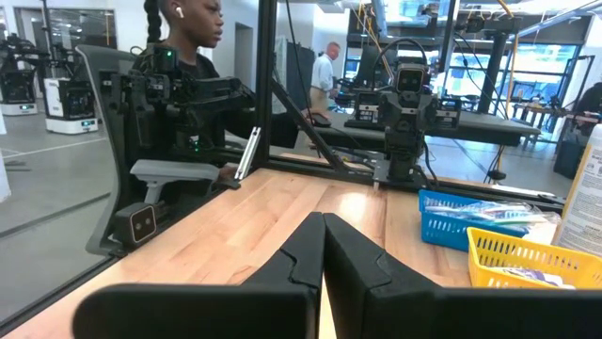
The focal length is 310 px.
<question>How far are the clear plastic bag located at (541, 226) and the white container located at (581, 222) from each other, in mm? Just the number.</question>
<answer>157</answer>
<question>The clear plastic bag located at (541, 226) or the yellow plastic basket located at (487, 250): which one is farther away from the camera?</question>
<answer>clear plastic bag</answer>
